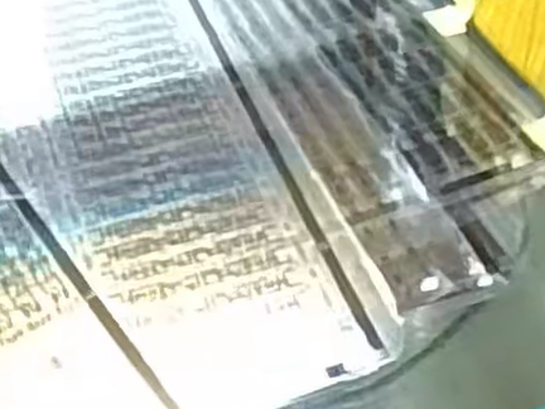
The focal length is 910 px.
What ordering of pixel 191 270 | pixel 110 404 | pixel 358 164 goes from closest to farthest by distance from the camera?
pixel 110 404 → pixel 191 270 → pixel 358 164

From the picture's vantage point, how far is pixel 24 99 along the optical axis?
0.400 metres

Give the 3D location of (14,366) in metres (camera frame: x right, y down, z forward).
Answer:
(-0.086, 0.054, 0.308)

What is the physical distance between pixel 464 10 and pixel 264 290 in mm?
190

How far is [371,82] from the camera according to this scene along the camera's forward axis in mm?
408

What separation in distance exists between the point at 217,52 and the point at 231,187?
0.086 metres

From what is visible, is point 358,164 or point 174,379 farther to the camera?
point 358,164

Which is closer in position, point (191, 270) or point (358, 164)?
point (191, 270)

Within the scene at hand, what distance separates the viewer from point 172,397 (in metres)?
0.299

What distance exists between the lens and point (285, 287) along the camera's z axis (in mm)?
332

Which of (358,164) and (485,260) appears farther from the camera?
(358,164)

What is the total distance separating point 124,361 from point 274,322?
5.3 centimetres

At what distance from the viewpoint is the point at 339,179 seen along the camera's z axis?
0.366 metres

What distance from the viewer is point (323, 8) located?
44.7 centimetres

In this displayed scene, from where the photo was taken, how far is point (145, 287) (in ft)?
1.086

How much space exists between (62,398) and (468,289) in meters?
0.144

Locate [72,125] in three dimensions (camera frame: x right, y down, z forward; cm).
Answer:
(-8.6, -3.4, 38.9)

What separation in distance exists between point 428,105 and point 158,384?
17.4cm

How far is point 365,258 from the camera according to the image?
339 mm

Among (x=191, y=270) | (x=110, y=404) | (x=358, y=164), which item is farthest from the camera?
(x=358, y=164)

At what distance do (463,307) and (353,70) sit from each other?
13.6cm

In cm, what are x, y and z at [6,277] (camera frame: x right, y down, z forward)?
(-9.7, 2.6, 33.4)

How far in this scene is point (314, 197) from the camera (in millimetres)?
359
